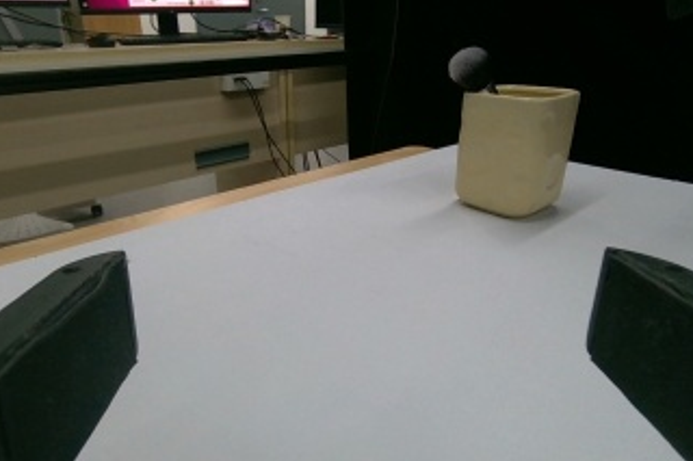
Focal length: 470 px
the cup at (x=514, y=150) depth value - 40.4 centimetres
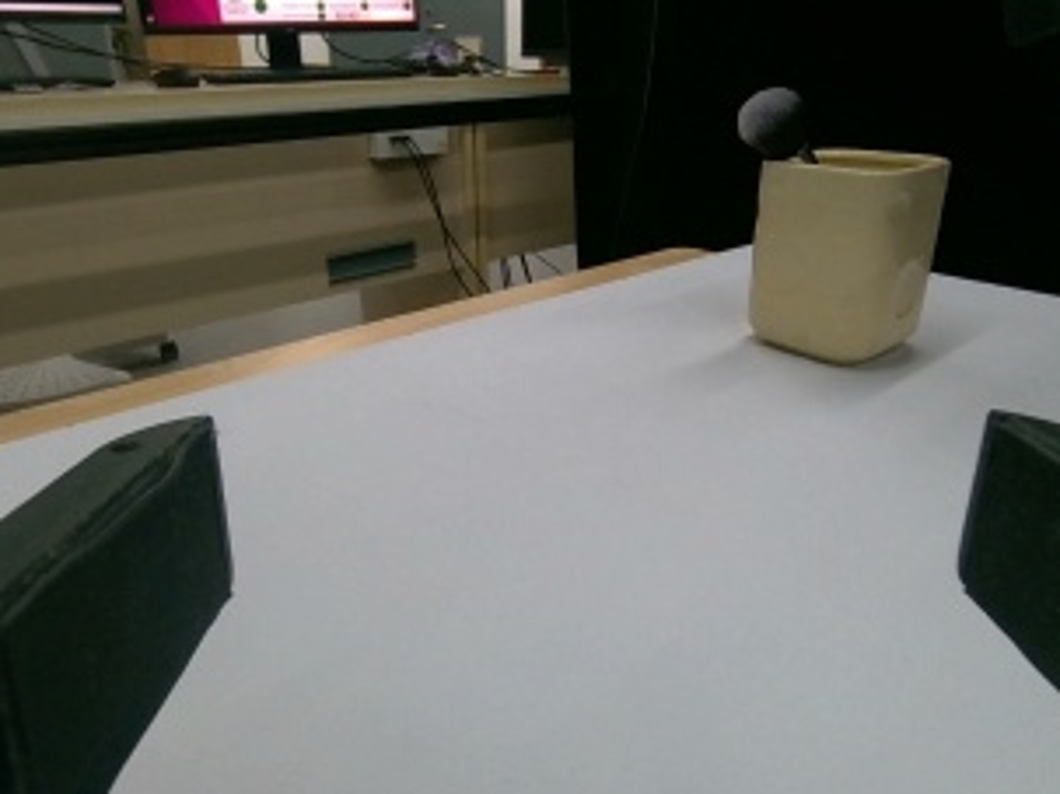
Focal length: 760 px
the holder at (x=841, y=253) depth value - 40.4 centimetres
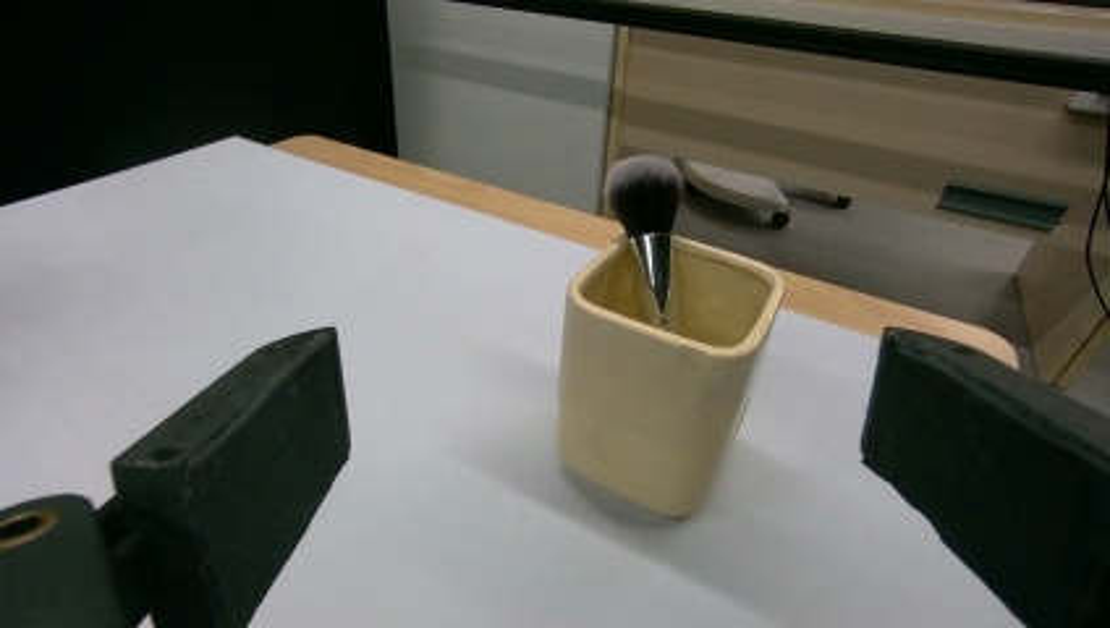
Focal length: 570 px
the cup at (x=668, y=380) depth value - 22.0 centimetres
